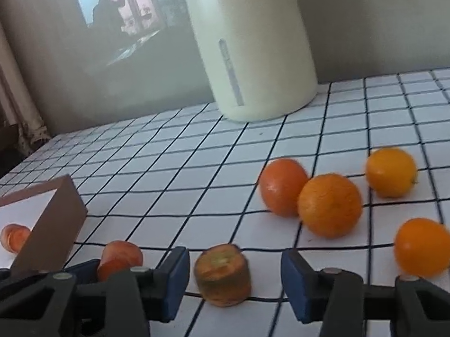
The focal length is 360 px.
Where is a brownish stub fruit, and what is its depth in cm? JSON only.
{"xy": [220, 270], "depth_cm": 18.8}
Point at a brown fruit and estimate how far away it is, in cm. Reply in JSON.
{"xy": [15, 235], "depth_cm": 29.1}
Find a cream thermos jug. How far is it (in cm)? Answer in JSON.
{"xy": [249, 31], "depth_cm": 36.5}
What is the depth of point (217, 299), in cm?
18.9
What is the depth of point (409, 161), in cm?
21.5
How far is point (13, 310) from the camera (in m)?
0.07
